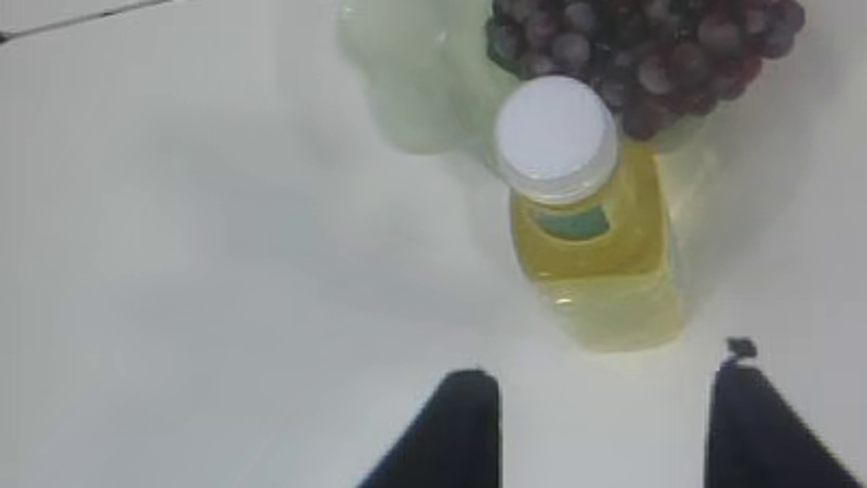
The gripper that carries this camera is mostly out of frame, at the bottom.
What advance is still needed to bring the fingertips level with the yellow bottle located at (592, 235)?
A: 26.0 cm
B: 36.5 cm
C: 51.1 cm
Answer: A: 26.0 cm
